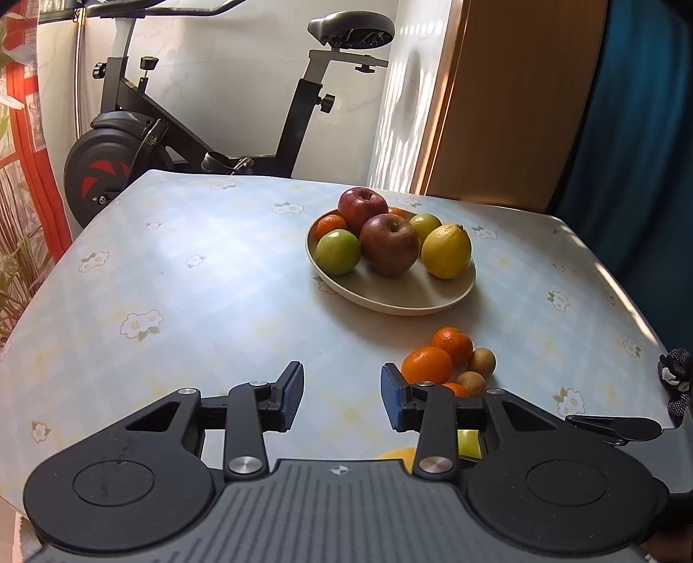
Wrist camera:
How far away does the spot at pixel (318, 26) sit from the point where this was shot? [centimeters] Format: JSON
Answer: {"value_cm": 53.9}
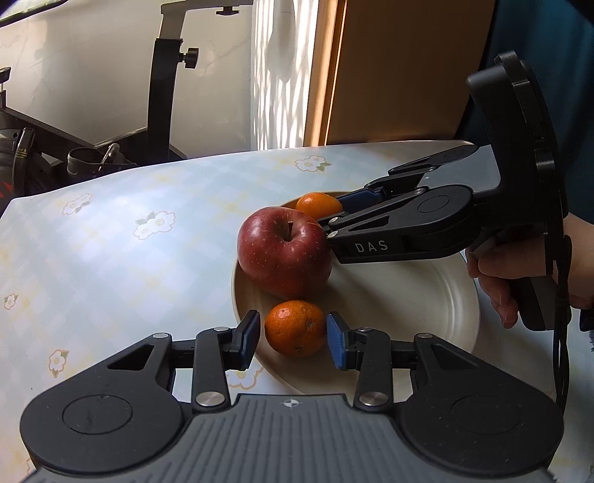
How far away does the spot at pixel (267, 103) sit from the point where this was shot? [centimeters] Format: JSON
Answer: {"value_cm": 67.7}
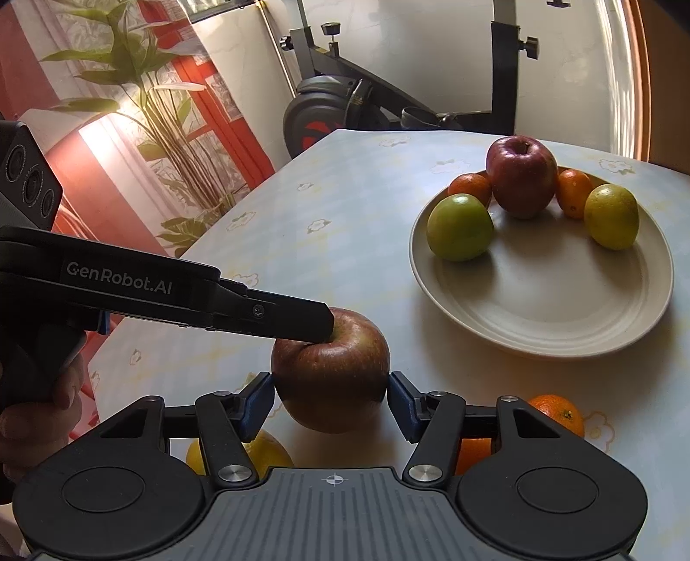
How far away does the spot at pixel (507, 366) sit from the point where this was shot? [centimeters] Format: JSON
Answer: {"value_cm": 16.3}
